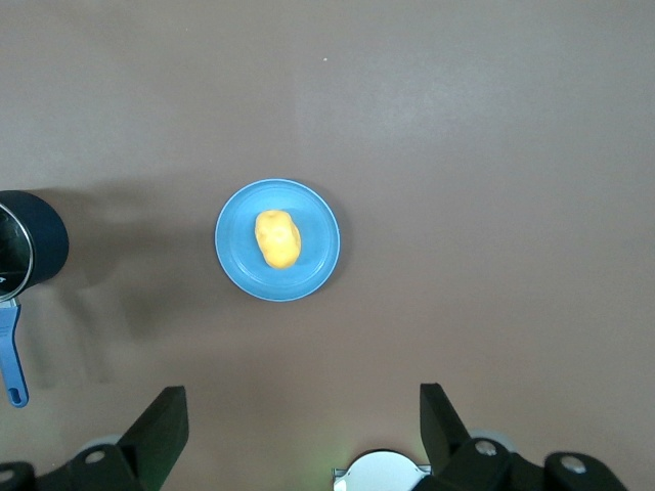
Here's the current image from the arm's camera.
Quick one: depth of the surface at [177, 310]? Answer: Somewhere near 67.7 centimeters.
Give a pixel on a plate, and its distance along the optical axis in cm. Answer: [316, 262], 63.3 centimeters
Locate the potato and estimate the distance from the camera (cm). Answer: [276, 238], 57.4 centimeters
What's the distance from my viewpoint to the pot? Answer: Somewhere near 58.8 centimeters.
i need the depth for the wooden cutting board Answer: I can't answer that: there isn't a wooden cutting board in the photo.
